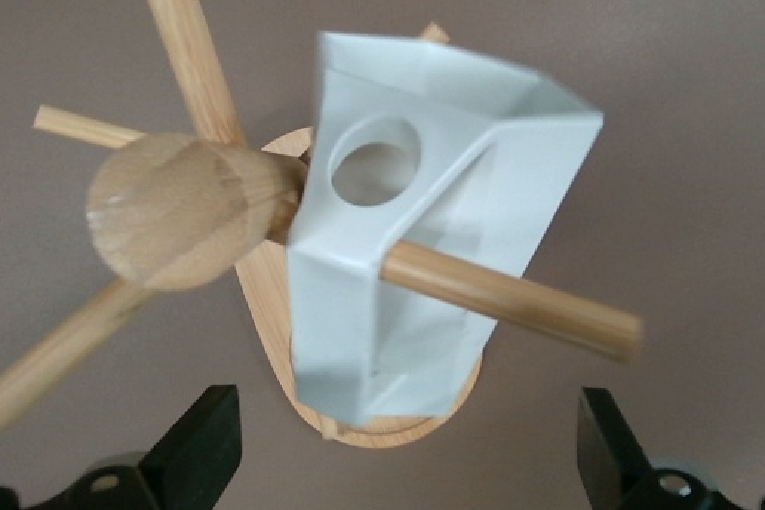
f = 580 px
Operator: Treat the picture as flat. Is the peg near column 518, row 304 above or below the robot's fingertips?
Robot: above
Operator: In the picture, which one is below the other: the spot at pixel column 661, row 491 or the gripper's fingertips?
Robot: the spot at pixel column 661, row 491
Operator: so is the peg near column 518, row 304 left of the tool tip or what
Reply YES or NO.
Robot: NO
